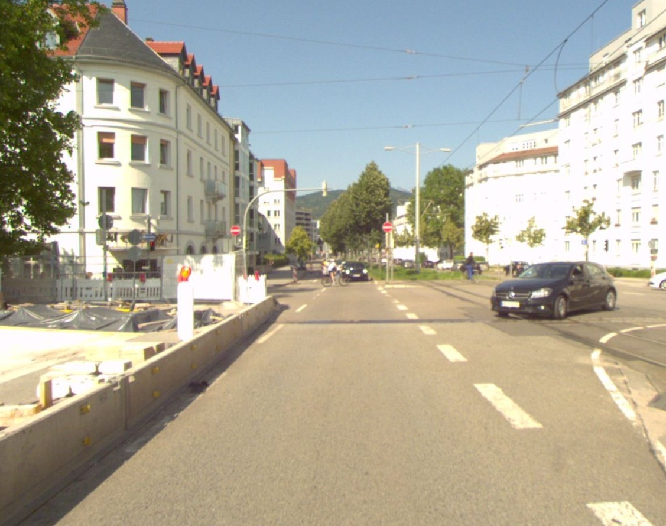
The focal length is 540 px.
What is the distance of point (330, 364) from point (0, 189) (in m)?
19.7

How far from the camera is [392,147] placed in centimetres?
4999

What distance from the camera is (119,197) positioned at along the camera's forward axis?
116ft

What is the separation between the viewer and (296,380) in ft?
25.0

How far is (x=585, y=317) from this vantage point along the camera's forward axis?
13849mm

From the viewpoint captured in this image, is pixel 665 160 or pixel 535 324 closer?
pixel 535 324

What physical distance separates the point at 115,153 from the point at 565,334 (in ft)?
114

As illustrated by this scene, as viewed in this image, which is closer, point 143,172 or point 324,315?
point 324,315

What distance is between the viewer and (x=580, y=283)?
13.2 m

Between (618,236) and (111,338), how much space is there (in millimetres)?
47590

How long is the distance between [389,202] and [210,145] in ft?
52.3

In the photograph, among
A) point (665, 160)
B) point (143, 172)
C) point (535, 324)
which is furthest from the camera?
point (665, 160)

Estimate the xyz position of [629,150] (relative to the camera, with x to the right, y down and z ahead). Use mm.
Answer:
(26918, -10161, 46458)

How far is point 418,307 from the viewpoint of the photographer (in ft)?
58.4

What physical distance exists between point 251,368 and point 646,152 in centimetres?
4648

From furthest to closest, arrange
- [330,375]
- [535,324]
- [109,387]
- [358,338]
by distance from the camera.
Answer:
[535,324], [358,338], [330,375], [109,387]

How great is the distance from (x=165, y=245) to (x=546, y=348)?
104 ft

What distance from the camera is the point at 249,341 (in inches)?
450

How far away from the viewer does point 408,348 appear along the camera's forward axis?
9.88 m

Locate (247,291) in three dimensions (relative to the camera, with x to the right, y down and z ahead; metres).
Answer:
(-3.02, 1.06, 20.07)

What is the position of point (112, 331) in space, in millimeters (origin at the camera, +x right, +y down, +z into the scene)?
(-5433, 1718, 14042)

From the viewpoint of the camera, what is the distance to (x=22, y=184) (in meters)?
20.7
